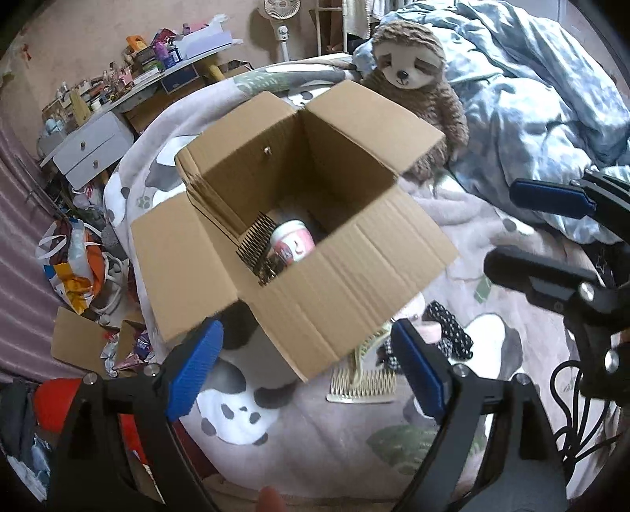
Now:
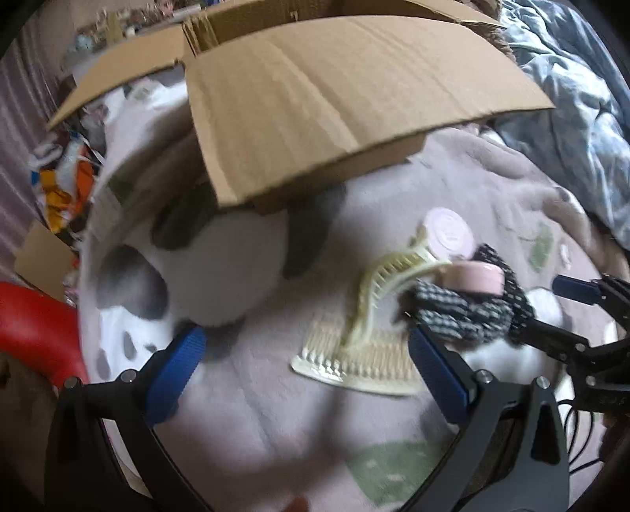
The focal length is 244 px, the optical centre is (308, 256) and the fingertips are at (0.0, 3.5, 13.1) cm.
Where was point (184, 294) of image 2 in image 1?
[255, 373]
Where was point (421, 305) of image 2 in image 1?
[389, 355]
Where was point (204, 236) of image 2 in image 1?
[256, 337]
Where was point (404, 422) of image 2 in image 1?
[394, 415]
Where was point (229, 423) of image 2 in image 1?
[299, 436]
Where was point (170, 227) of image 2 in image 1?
[229, 334]
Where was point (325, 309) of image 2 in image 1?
[338, 367]
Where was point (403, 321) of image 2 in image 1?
[382, 363]
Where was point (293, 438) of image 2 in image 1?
[336, 435]
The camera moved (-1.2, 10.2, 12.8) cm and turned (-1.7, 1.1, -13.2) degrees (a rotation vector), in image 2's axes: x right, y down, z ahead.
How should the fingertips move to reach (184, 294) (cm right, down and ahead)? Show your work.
Same point in image 1: (255, 373)
Lens distortion: too large to triangulate
Depth ≈ 18.3 cm
Right of the camera ≈ -10.3 cm
Down from the camera ≈ 3.1 cm
From the fingertips = (right, down, depth) − fingertips = (-10.3, 3.1, 18.3) − (0.0, 3.5, 13.1) = (-10.3, -0.4, 5.2) cm
Is that point where the fingertips would close? no
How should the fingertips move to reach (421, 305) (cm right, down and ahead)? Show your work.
Same point in image 1: (389, 355)
Lens distortion: large, but it has little effect on this depth
Without the rotation = (389, 355) rotated by (1.7, -1.1, 13.2) degrees = (359, 361)
Parallax in x = 359 − 421 = -62 px
Pixels from centre = 359 − 308 = 51 px
Depth = (focal length × move right − pixels from centre × move ahead) / parallax = (244 × (-1.2) − 51 × 12.8) / (-62) = (-292.8 − 652.8) / (-62) = -945.6 / (-62) = 15.3 cm
Right of the camera ≈ 7.7 cm
Down from the camera ≈ 3.4 cm
From the fingertips = (right, down, depth) − fingertips = (7.7, 3.4, 15.3) − (0.0, 3.5, 13.1) = (7.7, -0.1, 2.2) cm
Is that point where the fingertips would close? no
